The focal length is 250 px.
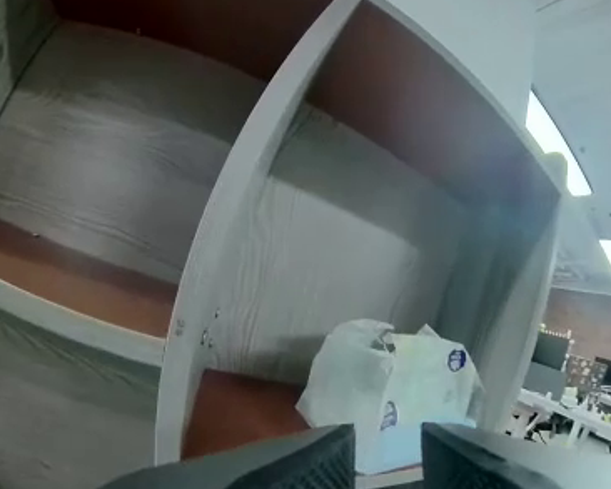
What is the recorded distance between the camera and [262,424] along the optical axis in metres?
0.154

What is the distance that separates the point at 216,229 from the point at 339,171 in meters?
0.180

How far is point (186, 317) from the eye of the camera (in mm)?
99

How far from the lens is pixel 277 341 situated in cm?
23.6

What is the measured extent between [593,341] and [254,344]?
517.7 cm

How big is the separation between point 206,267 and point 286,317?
0.150 meters

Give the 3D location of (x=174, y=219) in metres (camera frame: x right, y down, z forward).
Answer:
(-0.112, -0.023, 0.222)

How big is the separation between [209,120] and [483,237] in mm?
315

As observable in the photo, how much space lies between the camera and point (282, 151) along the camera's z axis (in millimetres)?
245

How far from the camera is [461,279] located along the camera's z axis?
10.37 inches

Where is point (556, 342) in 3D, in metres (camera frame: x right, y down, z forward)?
(2.063, 0.770, 1.290)

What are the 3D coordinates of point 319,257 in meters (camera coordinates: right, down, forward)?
(0.013, 0.013, 0.249)

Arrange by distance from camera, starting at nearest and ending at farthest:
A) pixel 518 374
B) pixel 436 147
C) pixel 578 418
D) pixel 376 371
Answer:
pixel 376 371, pixel 518 374, pixel 436 147, pixel 578 418

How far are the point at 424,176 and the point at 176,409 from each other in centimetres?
31.0

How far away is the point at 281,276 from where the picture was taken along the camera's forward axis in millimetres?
241

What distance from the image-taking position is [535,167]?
166mm

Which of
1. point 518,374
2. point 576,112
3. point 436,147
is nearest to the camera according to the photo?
point 518,374

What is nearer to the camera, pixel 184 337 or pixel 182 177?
pixel 184 337

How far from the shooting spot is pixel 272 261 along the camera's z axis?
240 millimetres

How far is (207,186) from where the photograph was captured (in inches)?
9.04

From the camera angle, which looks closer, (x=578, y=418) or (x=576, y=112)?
(x=578, y=418)

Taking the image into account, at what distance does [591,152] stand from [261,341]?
2.749 metres

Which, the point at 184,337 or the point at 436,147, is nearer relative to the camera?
the point at 184,337
